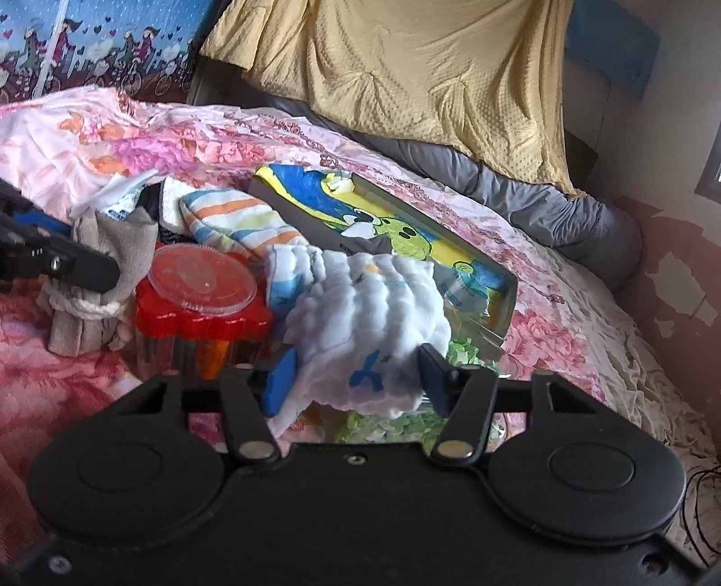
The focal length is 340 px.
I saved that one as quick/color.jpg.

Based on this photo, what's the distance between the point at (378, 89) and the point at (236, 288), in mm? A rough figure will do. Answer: 1197 mm
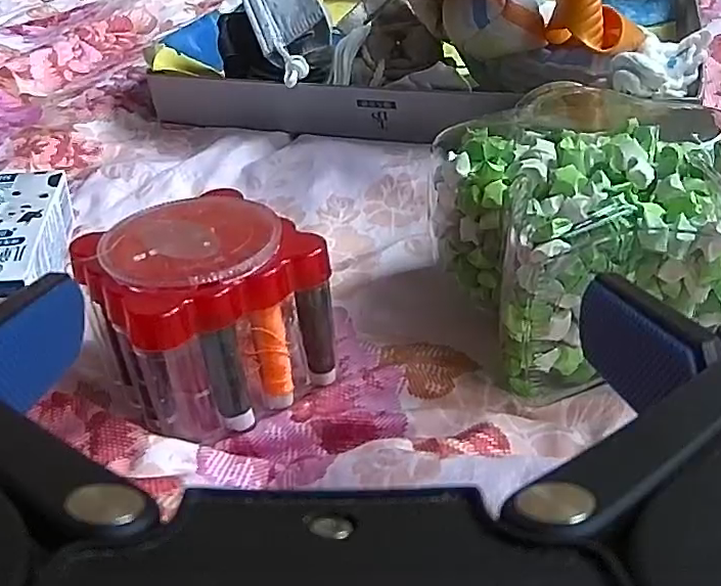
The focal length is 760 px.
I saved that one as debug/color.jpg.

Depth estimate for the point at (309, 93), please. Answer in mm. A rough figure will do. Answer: 417 mm
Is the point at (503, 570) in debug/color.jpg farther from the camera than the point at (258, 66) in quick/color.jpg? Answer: no
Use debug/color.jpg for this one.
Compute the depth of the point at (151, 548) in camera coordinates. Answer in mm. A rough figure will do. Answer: 56 mm
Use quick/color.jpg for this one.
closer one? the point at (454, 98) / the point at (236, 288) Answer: the point at (236, 288)
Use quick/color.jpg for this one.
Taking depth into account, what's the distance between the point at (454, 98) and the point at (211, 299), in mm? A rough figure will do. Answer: 1322 mm
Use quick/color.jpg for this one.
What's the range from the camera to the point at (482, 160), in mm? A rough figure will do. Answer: 1095 mm
